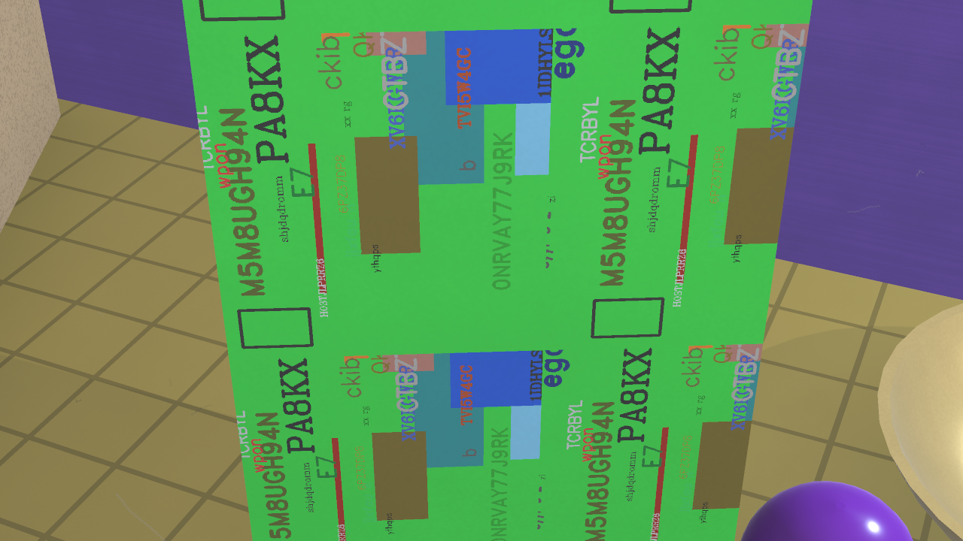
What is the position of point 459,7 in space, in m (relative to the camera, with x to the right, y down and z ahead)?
(-0.003, -0.038, 0.196)

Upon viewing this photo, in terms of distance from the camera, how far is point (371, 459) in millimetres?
243

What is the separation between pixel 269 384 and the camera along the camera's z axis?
9.17 inches

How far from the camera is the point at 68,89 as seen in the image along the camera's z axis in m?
1.002

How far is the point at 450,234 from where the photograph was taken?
0.218 meters

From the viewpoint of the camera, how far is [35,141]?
0.495 metres

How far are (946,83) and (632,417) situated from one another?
0.552 m

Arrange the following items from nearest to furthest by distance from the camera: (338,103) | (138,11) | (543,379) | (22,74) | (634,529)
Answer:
(338,103), (543,379), (634,529), (22,74), (138,11)

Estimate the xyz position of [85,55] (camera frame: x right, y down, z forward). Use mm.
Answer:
(-288, -156, 978)

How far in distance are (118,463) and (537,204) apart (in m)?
0.188

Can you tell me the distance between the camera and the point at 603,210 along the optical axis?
21.7 centimetres

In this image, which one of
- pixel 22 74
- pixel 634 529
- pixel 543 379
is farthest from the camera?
pixel 22 74

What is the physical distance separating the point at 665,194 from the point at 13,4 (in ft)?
1.088

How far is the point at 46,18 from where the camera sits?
0.975 m

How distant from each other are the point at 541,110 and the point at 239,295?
0.059 metres

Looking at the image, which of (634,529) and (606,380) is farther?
(634,529)

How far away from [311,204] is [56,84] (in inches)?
33.59

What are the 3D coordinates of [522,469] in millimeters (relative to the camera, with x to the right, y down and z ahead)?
(8, 36, 247)

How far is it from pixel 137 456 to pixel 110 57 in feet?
2.180

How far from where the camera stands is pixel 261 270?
22.0 centimetres

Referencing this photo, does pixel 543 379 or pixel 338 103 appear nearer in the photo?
pixel 338 103

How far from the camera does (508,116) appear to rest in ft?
0.677
